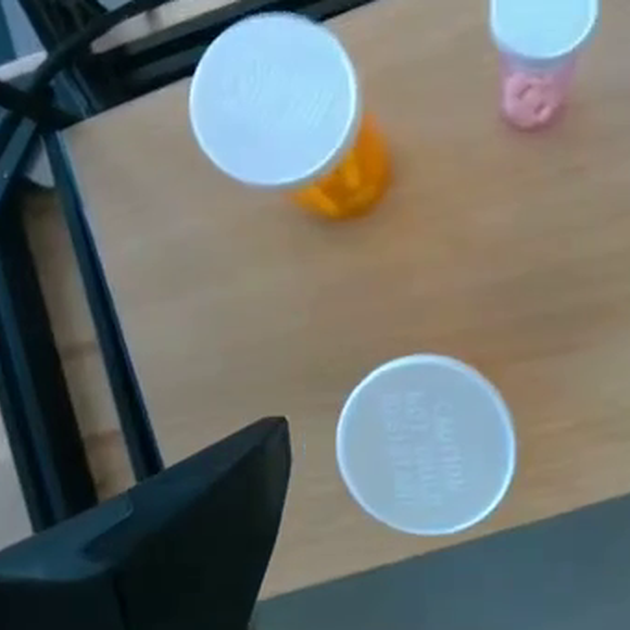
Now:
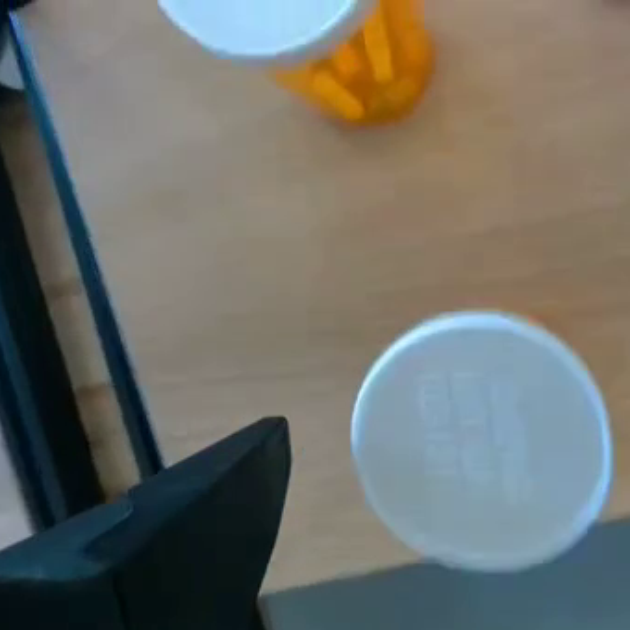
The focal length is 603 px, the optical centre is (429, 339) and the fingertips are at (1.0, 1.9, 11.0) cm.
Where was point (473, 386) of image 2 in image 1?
[421, 405]
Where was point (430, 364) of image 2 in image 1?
[391, 387]
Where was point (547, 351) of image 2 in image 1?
[473, 381]
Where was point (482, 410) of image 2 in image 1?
[427, 423]
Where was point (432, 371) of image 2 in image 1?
[392, 392]
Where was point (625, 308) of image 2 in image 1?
[545, 351]
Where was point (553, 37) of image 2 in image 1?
[481, 156]
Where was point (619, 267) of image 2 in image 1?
[539, 321]
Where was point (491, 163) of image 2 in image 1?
[437, 247]
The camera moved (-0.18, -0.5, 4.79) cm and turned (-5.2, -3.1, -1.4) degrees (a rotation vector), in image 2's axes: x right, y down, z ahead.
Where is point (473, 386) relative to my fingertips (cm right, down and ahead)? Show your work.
In image 1: (421, 405)
Lens distortion: small
With the camera's turn undone = (421, 405) rotated by (5.2, 3.1, 1.4) degrees = (453, 350)
Shift in y = 350 - 386 = -36 px
Pixels from centre = 350 - 339 = 11 px
Depth = (focal length * move down - pixels from centre * move ahead) / shift = (603 * (-0.5) - 11 * 4.79) / (-36) = (-301.5 - 52.69) / (-36) = -354.19 / (-36) = 9.8 cm
Right of the camera = (x - centre x) * depth / focal length = (473 - 429) * 9.8 / 603 = 0.7 cm
Down from the camera = (y - centre y) * depth / focal length = (386 - 339) * 9.8 / 603 = 0.8 cm
From the fingertips = (right, down, depth) - fingertips = (0.7, 0.8, 9.8) - (1.0, 1.9, 11.0) = (-0.3, -1.1, -1.2) cm
Between the fingers? maybe
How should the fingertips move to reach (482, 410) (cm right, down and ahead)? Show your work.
In image 1: (427, 423)
Lens distortion: small
With the camera's turn undone = (427, 423) rotated by (5.2, 3.1, 1.4) degrees = (458, 368)
Shift in y = 368 - 410 = -42 px
Pixels from centre = 368 - 339 = 29 px
Depth = (focal length * move down - pixels from centre * move ahead) / shift = (603 * (-0.5) - 29 * 4.79) / (-42) = (-301.5 - 138.91) / (-42) = -440.41 / (-42) = 10.5 cm
Right of the camera = (x - centre x) * depth / focal length = (482 - 429) * 10.5 / 603 = 0.9 cm
Down from the camera = (y - centre y) * depth / focal length = (410 - 339) * 10.5 / 603 = 1.2 cm
From the fingertips = (right, down, depth) - fingertips = (0.9, 1.2, 10.5) - (1.0, 1.9, 11.0) = (-0.1, -0.7, -0.5) cm
Between the fingers? yes
